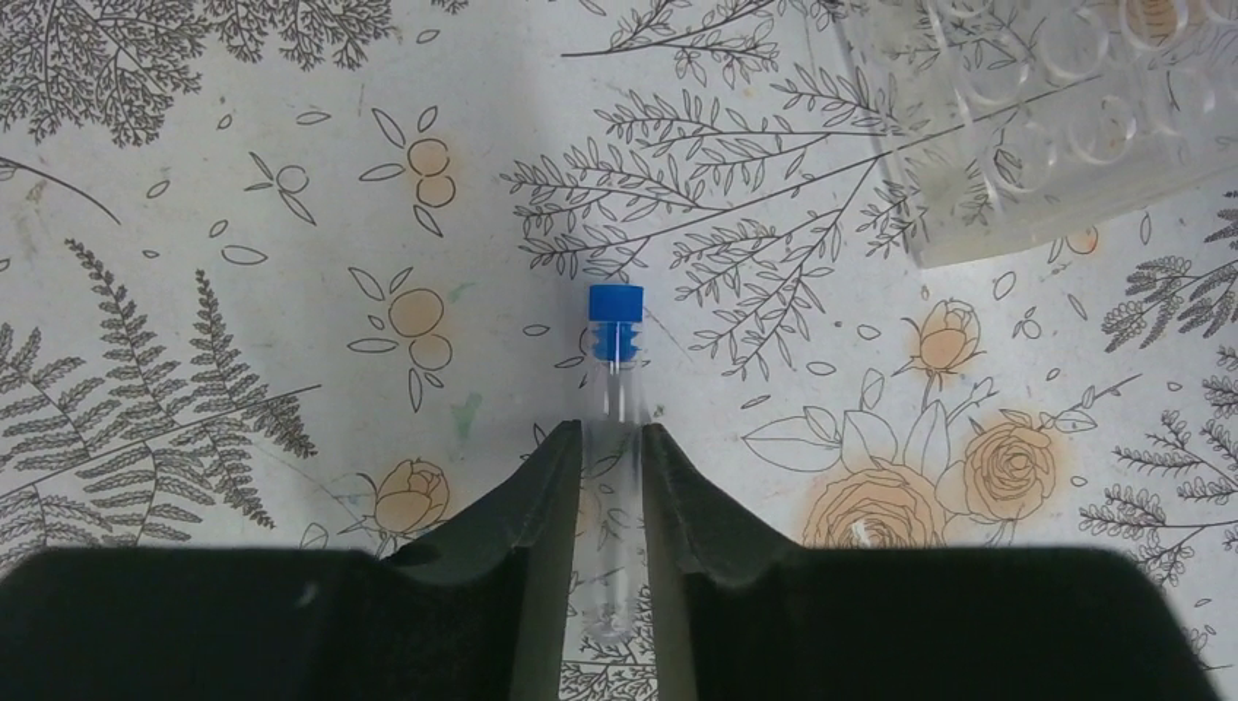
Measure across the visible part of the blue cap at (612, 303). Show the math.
Physical size ≈ 1.2 cm
Opposite edges: (589, 303), (641, 303)
Size in pixels = 641 - 589 = 52 px
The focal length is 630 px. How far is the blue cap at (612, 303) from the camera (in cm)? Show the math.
Distance from the camera = focal length * physical size / size in pixels = 630 * 1.2 / 52 = 14.5 cm
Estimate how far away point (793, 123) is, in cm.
15.6
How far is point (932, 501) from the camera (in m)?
0.163
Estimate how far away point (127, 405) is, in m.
0.142
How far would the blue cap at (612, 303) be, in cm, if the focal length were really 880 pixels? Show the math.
Distance from the camera = focal length * physical size / size in pixels = 880 * 1.2 / 52 = 20.3 cm
